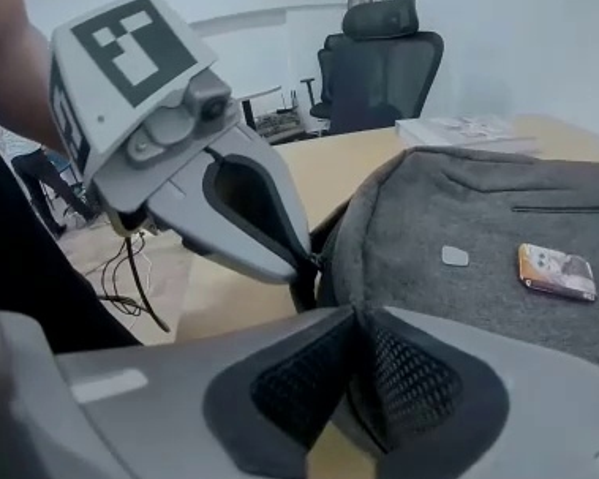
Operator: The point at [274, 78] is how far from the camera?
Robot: ~206.8 centimeters
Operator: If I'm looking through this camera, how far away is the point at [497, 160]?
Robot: ~19.0 centimeters
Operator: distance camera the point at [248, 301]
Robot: ~22.0 centimeters
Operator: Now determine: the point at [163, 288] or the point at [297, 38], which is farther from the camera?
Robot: The point at [297, 38]
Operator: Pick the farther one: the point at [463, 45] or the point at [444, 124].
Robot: The point at [463, 45]
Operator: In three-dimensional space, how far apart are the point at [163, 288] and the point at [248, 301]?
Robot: ~137.9 centimeters
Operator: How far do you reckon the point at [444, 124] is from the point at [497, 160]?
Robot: ~24.7 centimeters
